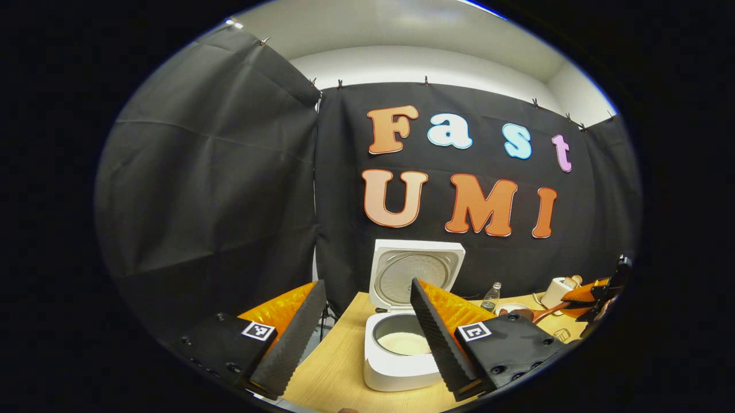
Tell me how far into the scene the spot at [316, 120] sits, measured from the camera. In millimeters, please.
1018 millimeters.
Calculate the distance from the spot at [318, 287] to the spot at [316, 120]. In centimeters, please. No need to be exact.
117 centimeters.
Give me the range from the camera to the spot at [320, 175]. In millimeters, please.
1023 millimeters.
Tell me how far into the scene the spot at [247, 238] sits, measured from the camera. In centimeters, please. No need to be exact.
56 centimeters.
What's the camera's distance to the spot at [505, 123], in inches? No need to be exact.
28 inches.
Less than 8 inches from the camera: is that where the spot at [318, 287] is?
Yep.
